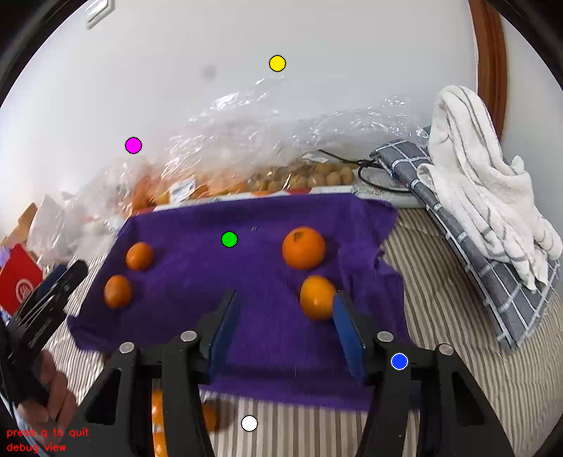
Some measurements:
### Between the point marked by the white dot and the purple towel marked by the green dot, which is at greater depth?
The purple towel marked by the green dot.

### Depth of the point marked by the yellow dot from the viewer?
27.0 cm.

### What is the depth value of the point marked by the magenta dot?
34.8 cm.

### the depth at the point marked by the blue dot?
6.0 cm.

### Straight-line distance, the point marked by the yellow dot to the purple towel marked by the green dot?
29.6 cm.

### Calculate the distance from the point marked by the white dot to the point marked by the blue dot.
13.6 cm.

